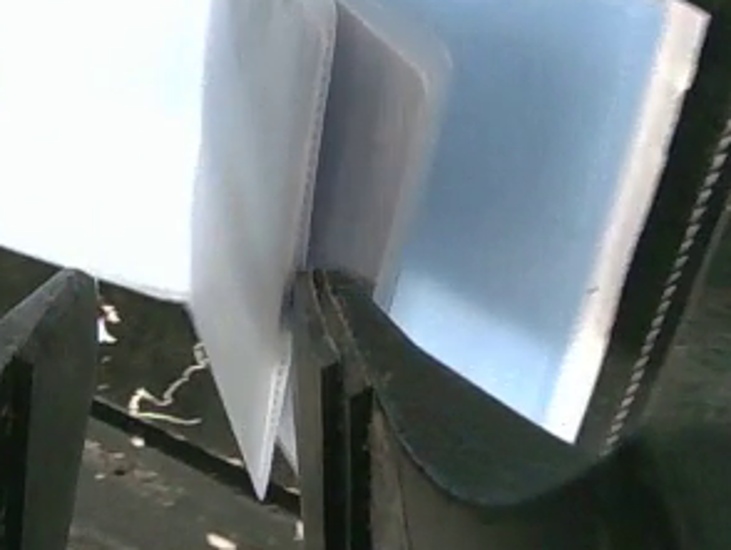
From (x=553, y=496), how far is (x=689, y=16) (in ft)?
0.387

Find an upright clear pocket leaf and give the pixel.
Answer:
(257,192)

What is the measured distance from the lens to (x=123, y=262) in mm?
210

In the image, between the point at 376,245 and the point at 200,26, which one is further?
the point at 200,26

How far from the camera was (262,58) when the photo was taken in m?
0.148

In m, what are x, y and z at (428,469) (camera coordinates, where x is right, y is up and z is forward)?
(0.004, -0.014, 0.074)

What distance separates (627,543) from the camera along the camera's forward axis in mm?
41

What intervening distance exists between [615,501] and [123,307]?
0.649ft

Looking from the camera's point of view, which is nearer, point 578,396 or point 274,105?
point 274,105

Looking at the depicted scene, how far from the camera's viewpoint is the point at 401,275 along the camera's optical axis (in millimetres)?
181

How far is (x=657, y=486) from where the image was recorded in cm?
3.8

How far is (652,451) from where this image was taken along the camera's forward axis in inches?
1.49

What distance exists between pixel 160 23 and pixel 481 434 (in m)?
0.120

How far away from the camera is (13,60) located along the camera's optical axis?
0.189 m

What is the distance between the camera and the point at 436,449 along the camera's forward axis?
3.21 inches

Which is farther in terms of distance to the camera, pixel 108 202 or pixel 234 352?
pixel 108 202

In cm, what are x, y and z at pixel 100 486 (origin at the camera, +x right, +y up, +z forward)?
(-7.4, -5.9, 27.4)

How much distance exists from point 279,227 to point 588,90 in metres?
0.052
